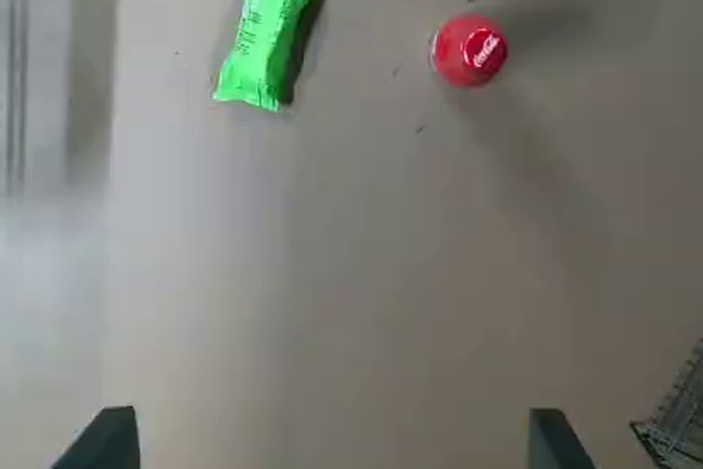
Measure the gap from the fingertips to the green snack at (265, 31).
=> I'd put it at 42.7 centimeters.
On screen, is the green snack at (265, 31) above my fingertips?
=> Yes.
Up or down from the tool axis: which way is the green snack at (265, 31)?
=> Move up.
